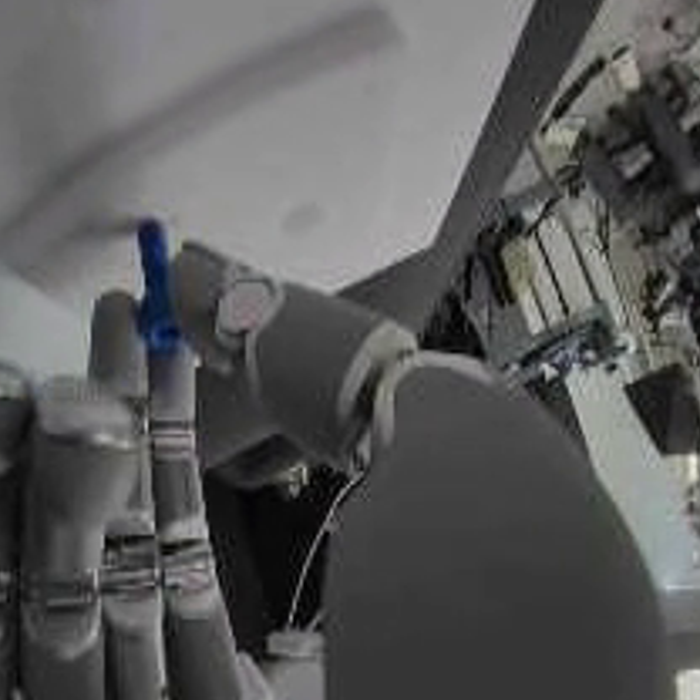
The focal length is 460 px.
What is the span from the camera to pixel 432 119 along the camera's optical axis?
15.6 cm

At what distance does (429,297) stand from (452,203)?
155 millimetres

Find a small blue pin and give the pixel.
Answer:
[153, 284]

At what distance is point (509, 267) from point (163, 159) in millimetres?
1328

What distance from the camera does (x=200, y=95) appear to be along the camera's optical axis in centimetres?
9.7

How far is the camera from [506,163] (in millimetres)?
227

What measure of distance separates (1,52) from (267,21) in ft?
0.18

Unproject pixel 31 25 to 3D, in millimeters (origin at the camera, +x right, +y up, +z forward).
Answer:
(-51, 49, 61)

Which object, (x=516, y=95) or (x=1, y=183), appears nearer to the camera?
(x=1, y=183)

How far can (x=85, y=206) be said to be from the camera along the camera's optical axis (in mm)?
102

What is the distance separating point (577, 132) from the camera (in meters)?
1.99

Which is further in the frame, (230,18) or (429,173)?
(429,173)

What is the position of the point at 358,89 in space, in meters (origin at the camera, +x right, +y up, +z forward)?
(0.004, 0.058, 0.123)

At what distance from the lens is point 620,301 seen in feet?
9.55

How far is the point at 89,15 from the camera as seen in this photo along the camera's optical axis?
0.07 meters

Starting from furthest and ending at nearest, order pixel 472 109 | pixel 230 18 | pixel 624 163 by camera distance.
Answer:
pixel 624 163, pixel 472 109, pixel 230 18

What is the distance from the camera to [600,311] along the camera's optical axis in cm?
129.8
